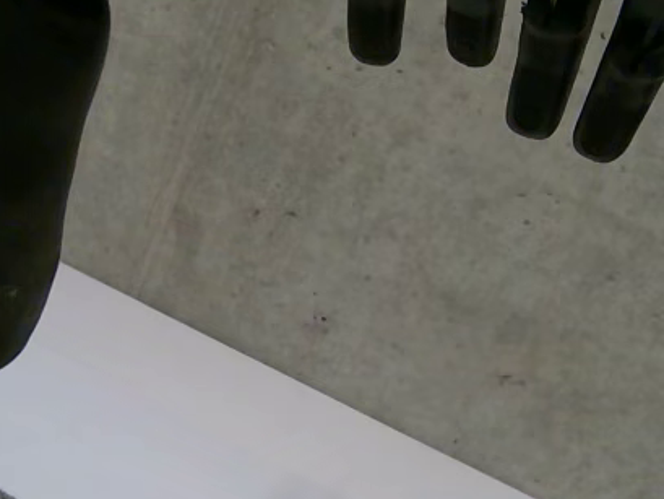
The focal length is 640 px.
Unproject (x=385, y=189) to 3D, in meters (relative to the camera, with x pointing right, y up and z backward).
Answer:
(0.055, 0.061, -0.660)

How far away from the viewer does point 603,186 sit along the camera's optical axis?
61.5cm

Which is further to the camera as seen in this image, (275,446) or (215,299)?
(215,299)

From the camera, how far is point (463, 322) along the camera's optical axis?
2.178 ft

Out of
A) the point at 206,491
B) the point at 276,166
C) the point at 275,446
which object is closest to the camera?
the point at 206,491

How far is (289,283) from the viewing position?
69.8 centimetres

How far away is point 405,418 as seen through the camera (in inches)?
27.32

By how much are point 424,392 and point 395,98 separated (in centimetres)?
30.9

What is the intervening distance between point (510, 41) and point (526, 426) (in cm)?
39.0

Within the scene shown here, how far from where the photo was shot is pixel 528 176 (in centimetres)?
62.8

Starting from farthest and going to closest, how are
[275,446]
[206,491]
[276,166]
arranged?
1. [276,166]
2. [275,446]
3. [206,491]

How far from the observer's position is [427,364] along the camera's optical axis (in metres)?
0.679

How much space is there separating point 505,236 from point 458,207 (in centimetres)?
5.5

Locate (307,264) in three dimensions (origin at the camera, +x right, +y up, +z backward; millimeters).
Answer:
(-26, -16, -691)

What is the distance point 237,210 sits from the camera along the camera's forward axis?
0.698 metres

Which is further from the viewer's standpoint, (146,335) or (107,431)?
(146,335)

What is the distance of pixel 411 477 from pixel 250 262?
0.282m

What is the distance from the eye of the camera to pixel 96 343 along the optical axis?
60.7cm

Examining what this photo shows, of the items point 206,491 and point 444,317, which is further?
point 444,317

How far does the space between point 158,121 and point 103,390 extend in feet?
1.000

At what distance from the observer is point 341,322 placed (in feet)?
2.273

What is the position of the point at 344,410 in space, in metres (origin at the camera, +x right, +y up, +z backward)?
(0.014, -0.175, -0.688)

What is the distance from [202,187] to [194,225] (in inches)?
1.67
